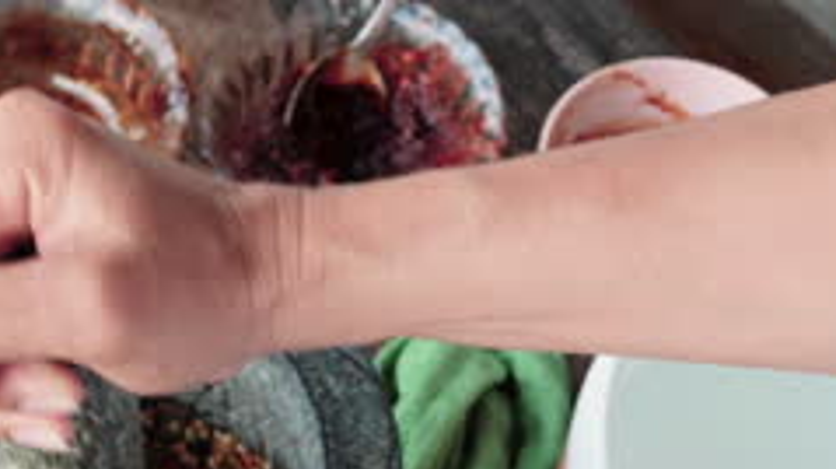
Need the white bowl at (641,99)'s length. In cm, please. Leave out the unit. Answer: 8.4
